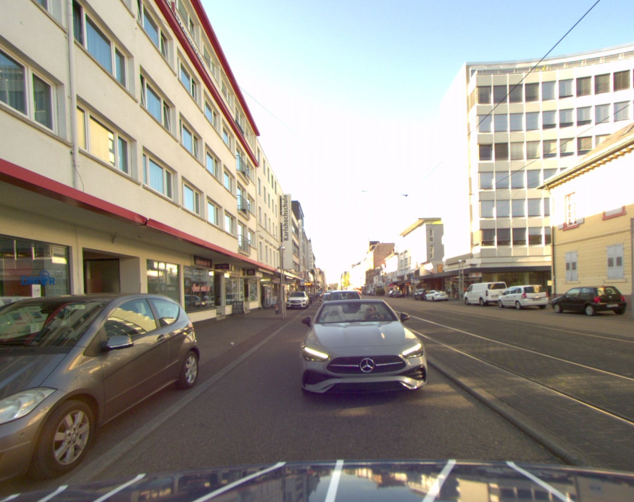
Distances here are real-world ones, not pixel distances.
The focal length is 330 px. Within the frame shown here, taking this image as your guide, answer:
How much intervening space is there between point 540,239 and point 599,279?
18.5 m

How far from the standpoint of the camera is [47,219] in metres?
7.70

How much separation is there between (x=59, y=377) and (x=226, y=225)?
1952cm

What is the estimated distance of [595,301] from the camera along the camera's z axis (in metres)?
14.6

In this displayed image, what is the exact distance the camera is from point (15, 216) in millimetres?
7402

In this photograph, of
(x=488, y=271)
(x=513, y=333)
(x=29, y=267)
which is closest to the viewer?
(x=513, y=333)

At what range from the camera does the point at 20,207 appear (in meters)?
6.75

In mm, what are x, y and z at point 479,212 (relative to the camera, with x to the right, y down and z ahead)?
(18585, -4215, 36977)

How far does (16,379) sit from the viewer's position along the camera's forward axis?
2.95 m

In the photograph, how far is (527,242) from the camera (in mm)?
36150

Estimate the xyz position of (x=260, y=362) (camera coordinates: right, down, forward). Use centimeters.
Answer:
(-136, 278, 808)

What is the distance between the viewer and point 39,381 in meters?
2.97

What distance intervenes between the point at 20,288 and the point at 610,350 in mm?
13254

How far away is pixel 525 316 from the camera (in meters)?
16.9

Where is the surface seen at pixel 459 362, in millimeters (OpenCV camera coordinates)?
(3021, 2342, 6498)

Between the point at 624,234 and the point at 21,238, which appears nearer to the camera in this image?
the point at 21,238

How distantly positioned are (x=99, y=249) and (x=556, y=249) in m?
27.3

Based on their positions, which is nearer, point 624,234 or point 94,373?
point 94,373

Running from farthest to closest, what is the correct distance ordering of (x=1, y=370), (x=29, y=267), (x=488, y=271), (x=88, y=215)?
1. (x=488, y=271)
2. (x=29, y=267)
3. (x=88, y=215)
4. (x=1, y=370)

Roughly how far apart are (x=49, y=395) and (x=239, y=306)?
19.2 metres

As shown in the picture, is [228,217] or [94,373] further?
[228,217]

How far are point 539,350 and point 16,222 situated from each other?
39.0 ft

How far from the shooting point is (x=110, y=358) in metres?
3.46
